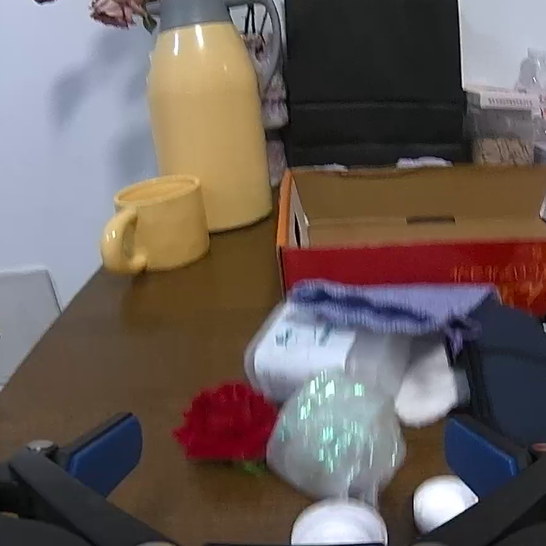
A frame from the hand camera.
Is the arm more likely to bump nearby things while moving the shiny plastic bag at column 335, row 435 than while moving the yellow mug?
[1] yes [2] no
2

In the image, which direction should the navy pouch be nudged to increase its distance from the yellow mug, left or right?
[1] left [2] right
2

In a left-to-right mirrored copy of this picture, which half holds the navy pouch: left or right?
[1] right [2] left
2

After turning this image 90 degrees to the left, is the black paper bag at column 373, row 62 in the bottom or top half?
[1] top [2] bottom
1

